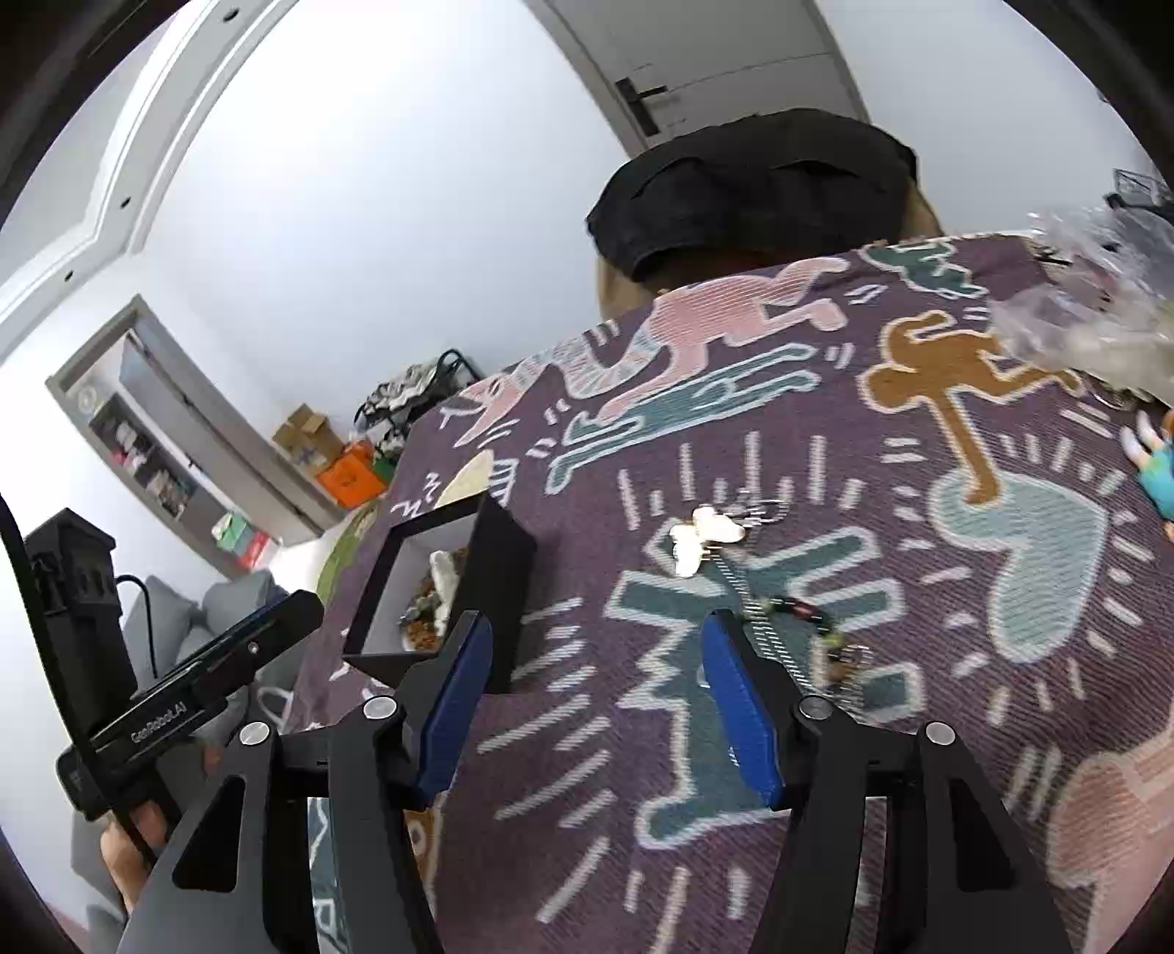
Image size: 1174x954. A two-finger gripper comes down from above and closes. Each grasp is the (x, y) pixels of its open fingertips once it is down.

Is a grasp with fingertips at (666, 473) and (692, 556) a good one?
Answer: No

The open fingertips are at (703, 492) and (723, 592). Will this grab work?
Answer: Yes

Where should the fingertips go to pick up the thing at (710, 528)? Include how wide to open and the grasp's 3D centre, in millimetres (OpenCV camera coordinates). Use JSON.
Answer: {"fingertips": [[694, 503], [727, 581]], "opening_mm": 62, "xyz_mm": [65, 19, 248]}

